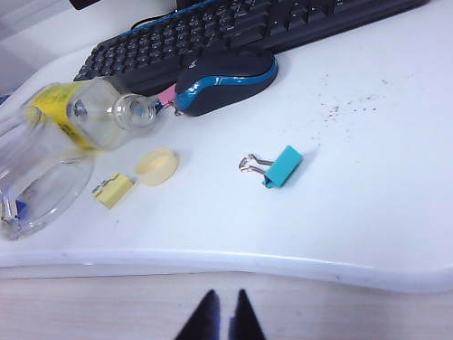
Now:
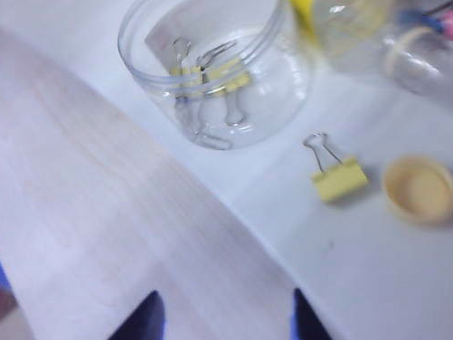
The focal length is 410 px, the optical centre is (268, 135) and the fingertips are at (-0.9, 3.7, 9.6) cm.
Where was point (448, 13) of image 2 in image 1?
[158, 95]
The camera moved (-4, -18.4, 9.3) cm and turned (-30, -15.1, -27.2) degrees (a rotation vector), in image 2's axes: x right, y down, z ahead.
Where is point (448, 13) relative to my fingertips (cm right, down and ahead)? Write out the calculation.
Same point in image 1: (158, 95)
Lens distortion: small
With the camera's turn undone = (158, 95) rotated by (30, 15.1, 27.2) degrees = (350, -178)
Shift in y = -178 − 13 = -191 px
Pixels from centre = -178 − 135 = -313 px
Depth = (focal length × move down − pixels from centre × move ahead) ÷ shift = (410 × (-18.4) − (-313) × 9.3) ÷ (-191) = (-7544 − (-2910.9)) ÷ (-191) = -4633.1 ÷ (-191) = 24.3 cm
Right of the camera = (x − centre x) × depth ÷ focal length = (448 − 268) × 24.3 ÷ 410 = 10.7 cm
Down from the camera = (y − centre y) × depth ÷ focal length = (13 − 135) × 24.3 ÷ 410 = -7.2 cm
Offset = (right, down, depth) − fingertips = (10.7, -7.2, 24.3) − (-0.9, 3.7, 9.6) = (11.6, -10.9, 14.7) cm
Between the fingers? no
